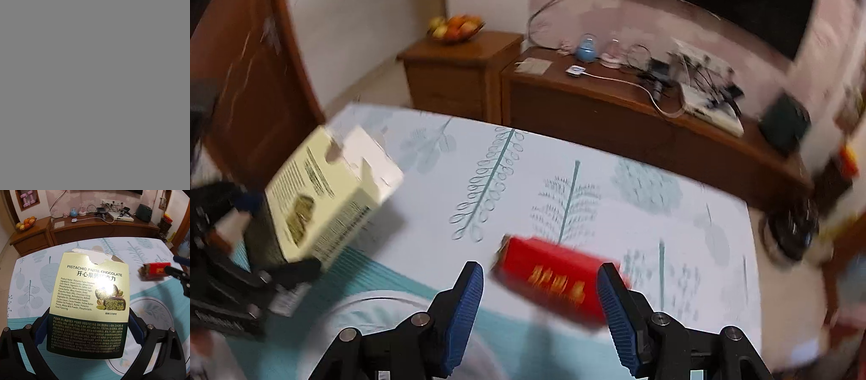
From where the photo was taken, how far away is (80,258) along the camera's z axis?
0.343ft

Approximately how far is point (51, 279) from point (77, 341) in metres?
0.16

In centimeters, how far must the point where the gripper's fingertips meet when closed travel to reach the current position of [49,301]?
10.0

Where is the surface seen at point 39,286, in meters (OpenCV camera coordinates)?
(-0.132, 0.003, 0.187)

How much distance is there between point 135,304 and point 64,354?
164 millimetres

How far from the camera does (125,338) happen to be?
84 millimetres

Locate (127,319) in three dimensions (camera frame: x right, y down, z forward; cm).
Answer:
(3.8, 3.9, 9.2)

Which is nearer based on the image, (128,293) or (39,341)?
(39,341)

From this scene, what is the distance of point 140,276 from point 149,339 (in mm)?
185

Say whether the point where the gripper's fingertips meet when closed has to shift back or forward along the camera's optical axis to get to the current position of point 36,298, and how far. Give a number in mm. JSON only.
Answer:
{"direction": "forward", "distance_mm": 42}

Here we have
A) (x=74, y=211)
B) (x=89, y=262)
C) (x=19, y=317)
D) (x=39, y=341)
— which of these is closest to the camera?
(x=39, y=341)

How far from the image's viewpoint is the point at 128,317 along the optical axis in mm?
92

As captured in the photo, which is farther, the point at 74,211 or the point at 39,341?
the point at 74,211

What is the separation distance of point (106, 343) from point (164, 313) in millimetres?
184

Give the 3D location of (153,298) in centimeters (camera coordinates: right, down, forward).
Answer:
(14.2, 3.5, 18.5)

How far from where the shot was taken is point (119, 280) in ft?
0.34

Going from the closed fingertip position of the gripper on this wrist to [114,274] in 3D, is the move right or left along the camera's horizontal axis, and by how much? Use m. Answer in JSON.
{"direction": "right", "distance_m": 0.029}

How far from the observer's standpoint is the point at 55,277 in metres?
0.20

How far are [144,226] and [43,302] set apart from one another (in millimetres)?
1505

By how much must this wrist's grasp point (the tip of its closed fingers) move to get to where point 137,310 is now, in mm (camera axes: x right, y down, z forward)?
(100, 23, 42)

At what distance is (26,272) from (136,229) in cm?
139.8

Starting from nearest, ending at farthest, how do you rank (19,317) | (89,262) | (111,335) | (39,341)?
(39,341) → (111,335) → (89,262) → (19,317)

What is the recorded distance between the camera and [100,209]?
0.85 metres

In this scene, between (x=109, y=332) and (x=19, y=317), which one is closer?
(x=109, y=332)

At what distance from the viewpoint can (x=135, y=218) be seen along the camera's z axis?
3.525 feet

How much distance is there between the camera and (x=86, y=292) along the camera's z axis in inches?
3.72

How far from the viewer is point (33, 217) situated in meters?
0.61
